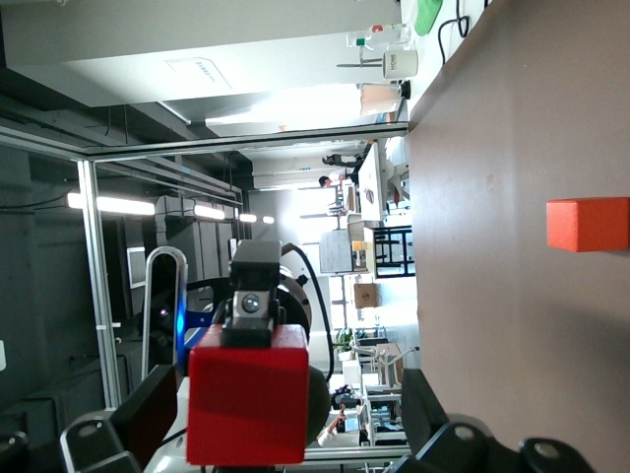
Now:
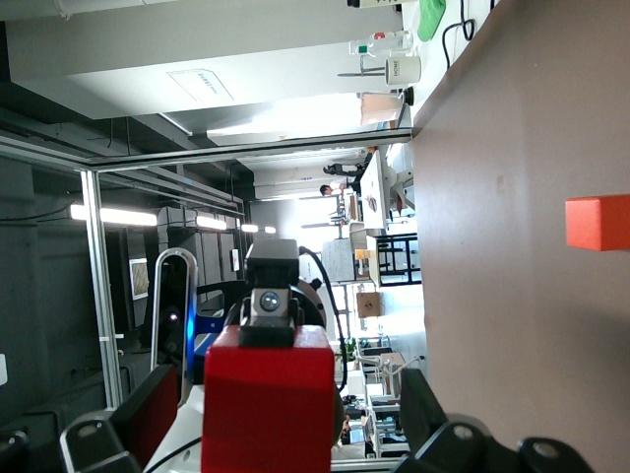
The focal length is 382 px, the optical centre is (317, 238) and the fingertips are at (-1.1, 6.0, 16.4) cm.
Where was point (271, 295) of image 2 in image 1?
[252, 297]
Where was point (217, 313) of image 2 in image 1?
[206, 308]
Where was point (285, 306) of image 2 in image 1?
[266, 308]
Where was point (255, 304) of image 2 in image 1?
[237, 305]
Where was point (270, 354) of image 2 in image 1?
[249, 353]
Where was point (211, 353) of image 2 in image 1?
[195, 352]
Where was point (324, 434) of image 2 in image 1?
[298, 428]
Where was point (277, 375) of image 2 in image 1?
[252, 372]
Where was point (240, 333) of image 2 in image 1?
[222, 335]
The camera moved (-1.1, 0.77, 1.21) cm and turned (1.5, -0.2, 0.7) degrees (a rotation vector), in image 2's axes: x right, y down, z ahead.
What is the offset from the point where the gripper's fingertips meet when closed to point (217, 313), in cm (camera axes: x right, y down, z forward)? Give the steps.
In image 1: (206, 308)
Lens distortion: small
With the camera's turn undone = (206, 308) rotated by (-1.5, 0.2, -0.7) degrees = (208, 320)
Disparity in x = 208 - 217 = -9 px, too small to triangulate
Estimated depth ≈ 33.4 cm
Right of the camera = (x - centre x) · depth / focal length = (217 - 317) · 33.4 / 382 = -8.7 cm
Down from the camera = (y - centre y) · depth / focal length = (313 - 238) · 33.4 / 382 = 6.6 cm
From the fingertips = (right, down, depth) - fingertips = (-8.7, 6.6, 33.4) - (-1.1, 6.0, 16.4) = (-7.6, 0.6, 17.0) cm
Would closing now pinch that exact spot? no
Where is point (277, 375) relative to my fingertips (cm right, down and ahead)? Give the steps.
In image 1: (252, 372)
Lens distortion: small
With the camera's turn undone = (252, 372) rotated by (-1.5, 0.2, -0.7) degrees = (254, 384)
Disparity in x = 254 - 277 = -23 px
Pixels from centre = 254 - 317 = -63 px
Depth = (focal length · move right - pixels from centre · move ahead) / disparity = (382 · (-1.1) - (-63) · 1.21) / (-23) = (-420.2 - (-76.23)) / (-23) = -343.97 / (-23) = 15.0 cm
Right of the camera = (x - centre x) · depth / focal length = (277 - 317) · 15.0 / 382 = -1.6 cm
Down from the camera = (y - centre y) · depth / focal length = (375 - 238) · 15.0 / 382 = 5.4 cm
From the fingertips = (right, down, depth) - fingertips = (-1.6, 5.4, 15.0) - (-1.1, 6.0, 16.4) = (-0.5, -0.6, -1.4) cm
Would closing now pinch that exact spot? yes
